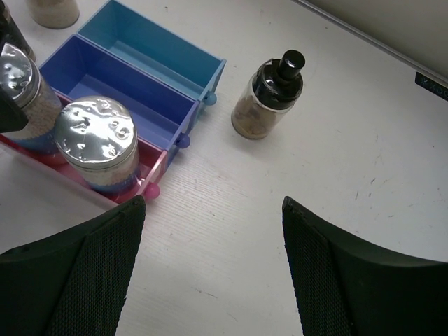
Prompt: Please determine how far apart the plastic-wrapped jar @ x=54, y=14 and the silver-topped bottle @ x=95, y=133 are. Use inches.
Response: 11.3 in

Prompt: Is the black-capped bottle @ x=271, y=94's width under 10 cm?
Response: yes

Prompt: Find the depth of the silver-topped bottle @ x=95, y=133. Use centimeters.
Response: 20.3 cm

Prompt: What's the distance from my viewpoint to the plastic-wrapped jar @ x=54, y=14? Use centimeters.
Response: 37.1 cm

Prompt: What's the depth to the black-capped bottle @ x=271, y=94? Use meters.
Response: 0.312 m

